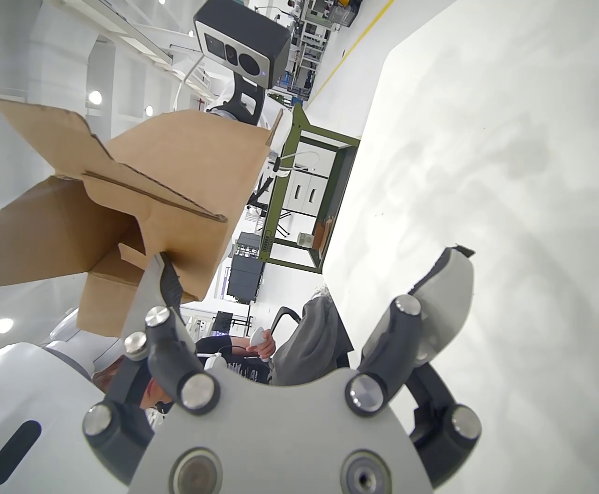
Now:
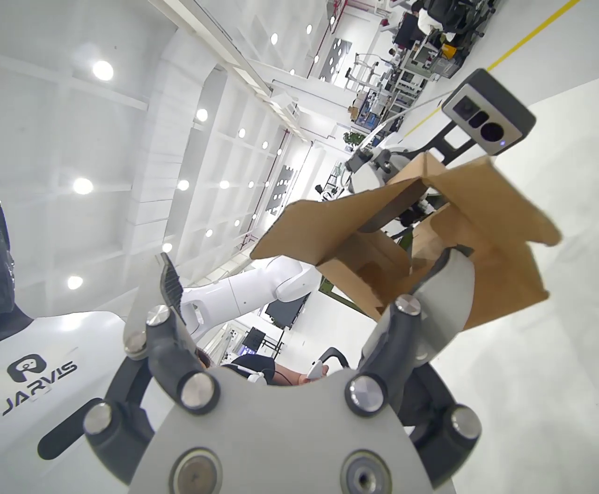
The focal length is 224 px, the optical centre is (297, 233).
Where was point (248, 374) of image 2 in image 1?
[207, 356]
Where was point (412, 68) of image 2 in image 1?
[312, 19]
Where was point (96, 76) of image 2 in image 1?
out of view
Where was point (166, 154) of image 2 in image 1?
hidden
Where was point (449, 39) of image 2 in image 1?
out of view
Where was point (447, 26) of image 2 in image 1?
out of view
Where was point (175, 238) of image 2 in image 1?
hidden
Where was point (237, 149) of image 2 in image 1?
hidden
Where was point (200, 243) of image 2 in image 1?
hidden
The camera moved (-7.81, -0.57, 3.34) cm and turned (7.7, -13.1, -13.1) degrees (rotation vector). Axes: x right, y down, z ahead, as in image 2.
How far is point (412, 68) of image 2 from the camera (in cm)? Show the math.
Match in image 1: (312, 19)
Lens distortion: too large to triangulate
Estimated depth ≈ 246.7 cm
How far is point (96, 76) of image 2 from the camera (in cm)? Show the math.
Match in image 1: out of view, so can't triangulate
Estimated depth ≈ 264.9 cm
